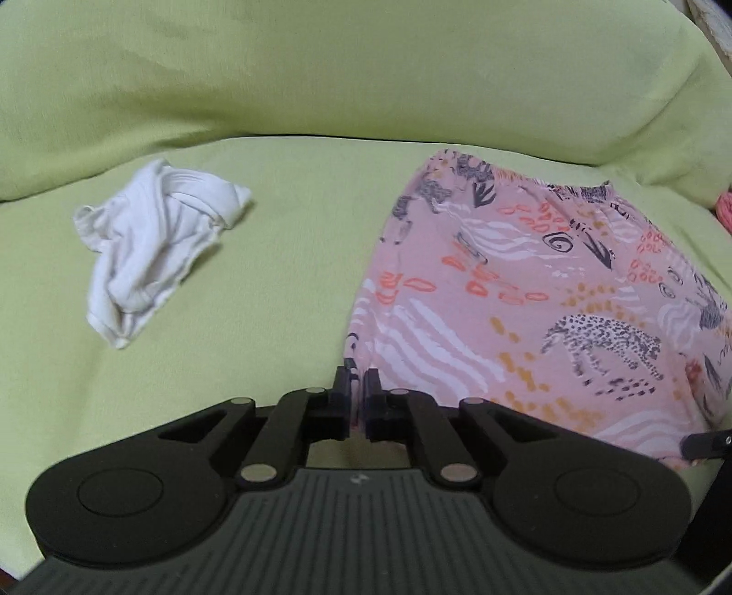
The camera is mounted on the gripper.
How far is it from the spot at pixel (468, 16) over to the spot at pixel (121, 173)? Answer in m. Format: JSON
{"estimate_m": 0.526}
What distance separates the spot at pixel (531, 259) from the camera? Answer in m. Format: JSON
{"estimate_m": 0.268}
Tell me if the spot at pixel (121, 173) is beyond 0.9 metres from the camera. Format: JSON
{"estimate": false}
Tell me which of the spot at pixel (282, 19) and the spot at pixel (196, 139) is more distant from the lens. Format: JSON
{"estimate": "spot at pixel (196, 139)"}
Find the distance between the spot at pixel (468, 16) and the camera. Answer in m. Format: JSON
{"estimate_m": 0.319}
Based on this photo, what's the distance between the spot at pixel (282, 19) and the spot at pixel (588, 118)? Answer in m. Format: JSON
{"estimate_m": 0.496}
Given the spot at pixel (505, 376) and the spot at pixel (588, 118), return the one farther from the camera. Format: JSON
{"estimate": "spot at pixel (588, 118)"}
